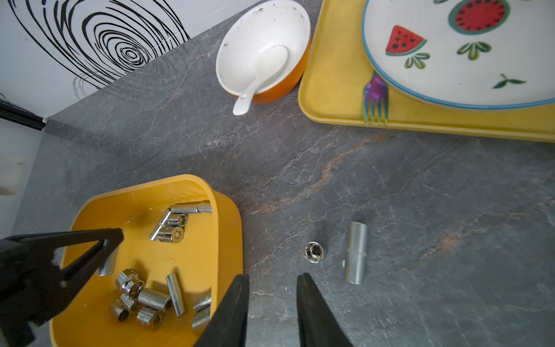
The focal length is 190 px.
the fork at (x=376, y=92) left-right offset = 10.9 cm right
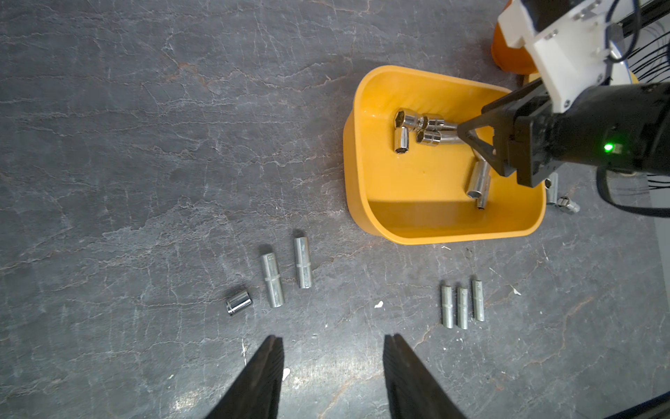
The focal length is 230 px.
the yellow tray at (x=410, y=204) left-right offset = 9.7 cm right
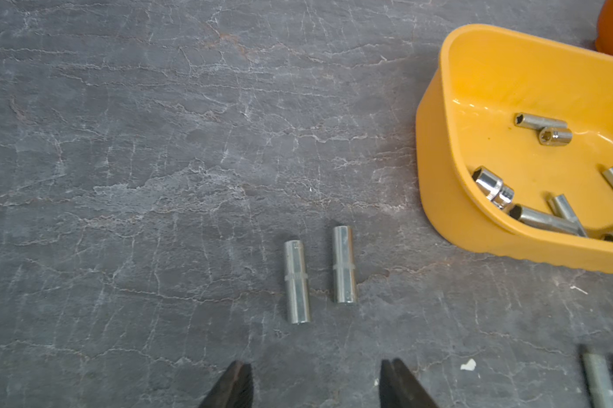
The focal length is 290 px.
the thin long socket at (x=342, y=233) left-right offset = 1.9 cm right
